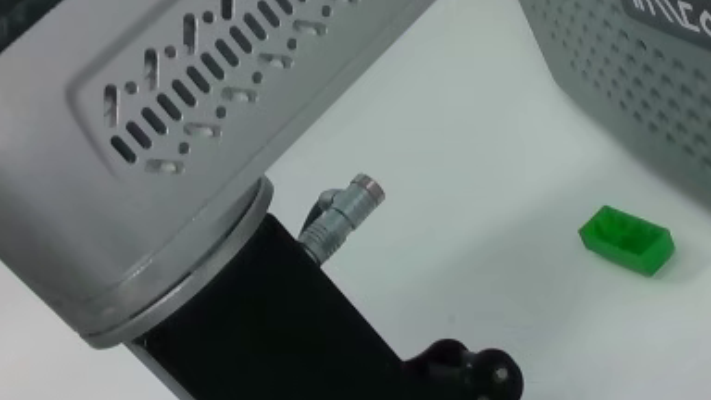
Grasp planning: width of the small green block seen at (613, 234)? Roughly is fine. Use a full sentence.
The width across the small green block seen at (613, 234) works out to 2 centimetres.

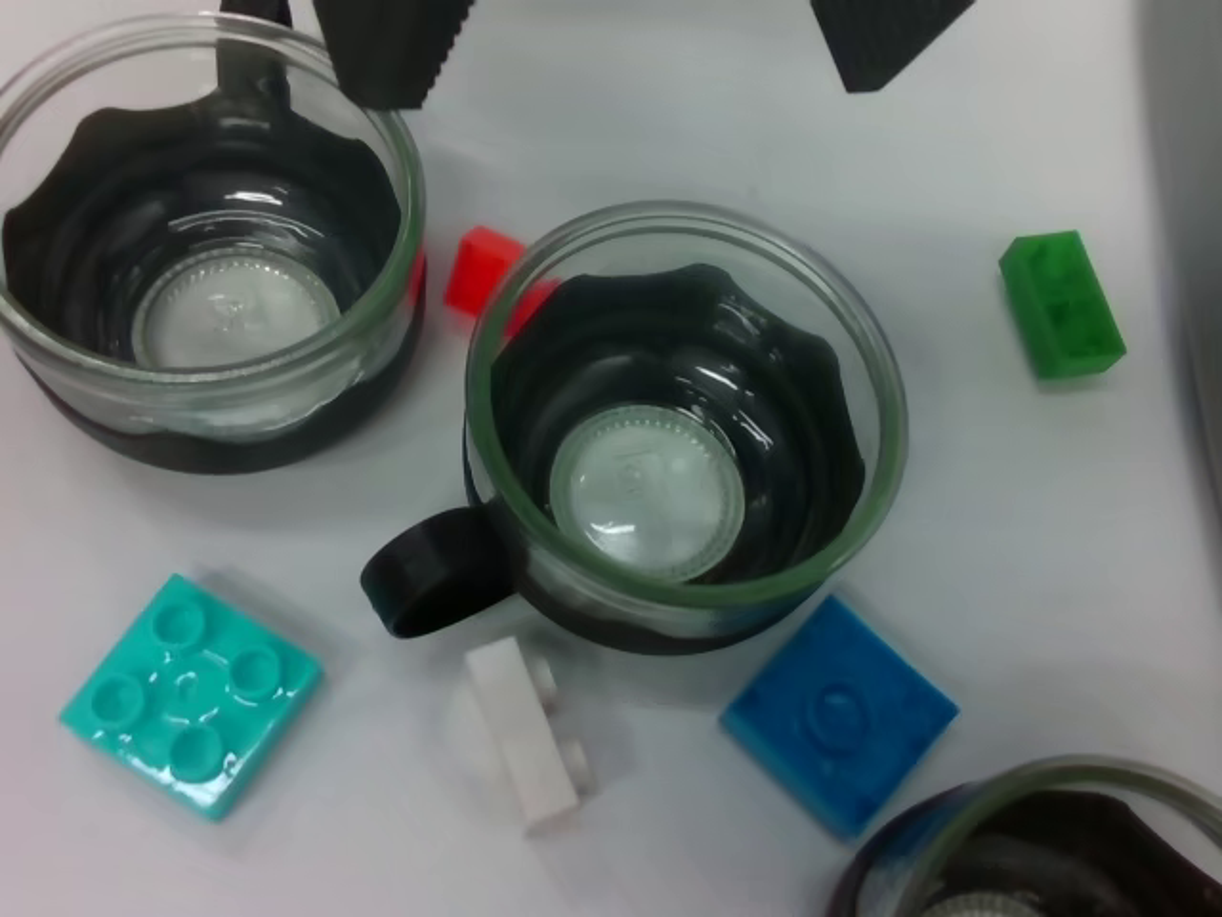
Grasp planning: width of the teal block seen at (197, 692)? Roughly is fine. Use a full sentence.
The width across the teal block seen at (197, 692) works out to 3 centimetres.

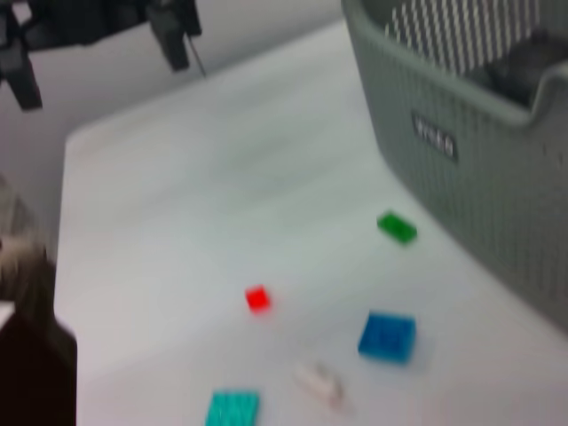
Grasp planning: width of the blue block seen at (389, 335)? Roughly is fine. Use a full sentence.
The width across the blue block seen at (389, 335) works out to 3 centimetres.

